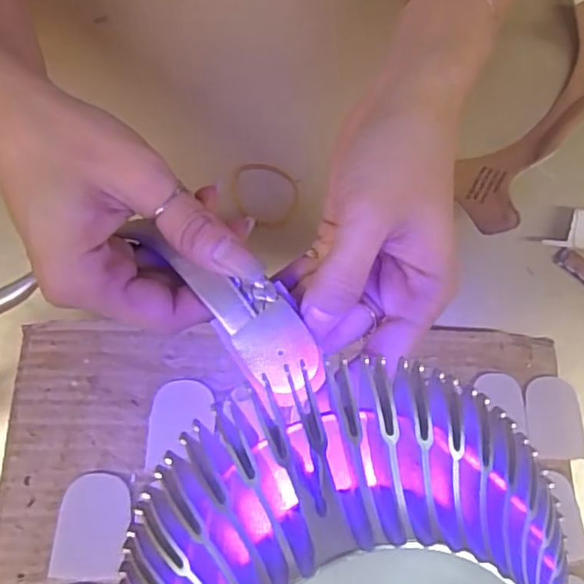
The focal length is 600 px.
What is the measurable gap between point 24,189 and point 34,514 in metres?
0.161

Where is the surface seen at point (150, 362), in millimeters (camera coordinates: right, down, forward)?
(-74, 38, 328)

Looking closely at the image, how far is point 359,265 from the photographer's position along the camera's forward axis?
225 millimetres

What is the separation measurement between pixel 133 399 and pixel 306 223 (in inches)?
5.78

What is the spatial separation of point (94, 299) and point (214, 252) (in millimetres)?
48

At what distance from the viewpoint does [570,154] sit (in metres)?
0.369

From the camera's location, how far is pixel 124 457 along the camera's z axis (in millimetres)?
311

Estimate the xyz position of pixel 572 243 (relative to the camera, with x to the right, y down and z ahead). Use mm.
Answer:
(172, -30, 352)

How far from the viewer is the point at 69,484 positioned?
0.303 m

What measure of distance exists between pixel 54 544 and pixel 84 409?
0.064m

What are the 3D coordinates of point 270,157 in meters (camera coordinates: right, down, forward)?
(-0.012, -0.087, 0.387)

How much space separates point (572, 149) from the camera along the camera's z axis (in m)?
0.368

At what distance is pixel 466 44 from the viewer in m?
0.258

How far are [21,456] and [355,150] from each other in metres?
0.221

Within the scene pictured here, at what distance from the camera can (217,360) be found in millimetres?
332

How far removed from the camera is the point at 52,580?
29.0 centimetres

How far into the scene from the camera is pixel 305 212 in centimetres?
37.8

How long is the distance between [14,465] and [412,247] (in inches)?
8.67
